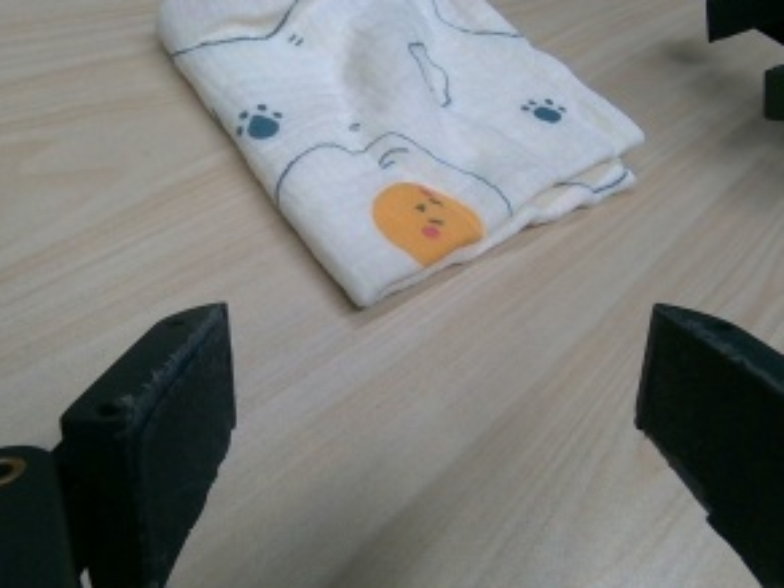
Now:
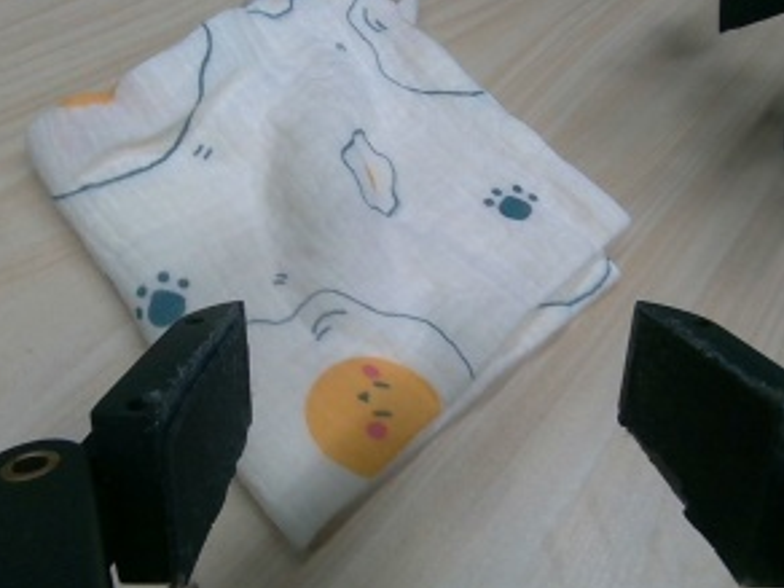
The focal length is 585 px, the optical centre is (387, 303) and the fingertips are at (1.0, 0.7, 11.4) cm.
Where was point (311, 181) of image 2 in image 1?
[384, 62]
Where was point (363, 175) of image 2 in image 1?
[425, 69]
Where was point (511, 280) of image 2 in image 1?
[544, 157]
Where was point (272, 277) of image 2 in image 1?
[348, 124]
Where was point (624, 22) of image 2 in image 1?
[635, 30]
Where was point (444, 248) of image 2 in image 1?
[488, 130]
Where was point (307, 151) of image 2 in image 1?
[381, 42]
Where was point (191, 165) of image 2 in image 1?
[286, 47]
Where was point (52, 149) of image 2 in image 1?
[179, 16]
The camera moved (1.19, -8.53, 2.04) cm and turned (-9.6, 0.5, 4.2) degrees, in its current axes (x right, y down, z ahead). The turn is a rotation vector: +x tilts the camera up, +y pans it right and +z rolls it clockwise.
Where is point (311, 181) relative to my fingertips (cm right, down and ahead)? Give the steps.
In image 1: (384, 62)
Lens distortion: small
Without the rotation = (384, 62) rotated by (9.6, -0.5, -4.2) degrees = (355, -61)
Disparity in y = -61 - 181 = -242 px
Pixels from centre = -61 - 303 = -364 px
Depth = (focal length · move down - pixels from centre · move ahead) / disparity = (585 · (-8.53) - (-364) · 2.04) / (-242) = (-4990.05 - (-742.56)) / (-242) = -4247.49 / (-242) = 17.6 cm
Right of the camera = (x - centre x) · depth / focal length = (311 - 387) · 17.6 / 585 = -2.3 cm
Down from the camera = (y - centre y) · depth / focal length = (181 - 303) · 17.6 / 585 = -3.7 cm
Offset = (right, down, depth) - fingertips = (-2.3, -3.7, 17.6) - (1.0, 0.7, 11.4) = (-3.3, -4.4, 6.2) cm
If I closed now, would that point be between the fingertips? no
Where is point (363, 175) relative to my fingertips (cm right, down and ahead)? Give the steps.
In image 1: (425, 69)
Lens distortion: small
Without the rotation = (425, 69) rotated by (9.6, -0.5, -4.2) degrees = (400, -56)
Disparity in y = -56 - 175 = -231 px
Pixels from centre = -56 - 303 = -359 px
Depth = (focal length · move down - pixels from centre · move ahead) / disparity = (585 · (-8.53) - (-359) · 2.04) / (-231) = (-4990.05 - (-732.36)) / (-231) = -4257.69 / (-231) = 18.4 cm
Right of the camera = (x - centre x) · depth / focal length = (363 - 387) · 18.4 / 585 = -0.8 cm
Down from the camera = (y - centre y) · depth / focal length = (175 - 303) · 18.4 / 585 = -4.0 cm
Offset = (right, down, depth) - fingertips = (-0.8, -4.0, 18.4) - (1.0, 0.7, 11.4) = (-1.8, -4.7, 7.0) cm
If I closed now, would that point be between the fingertips? no
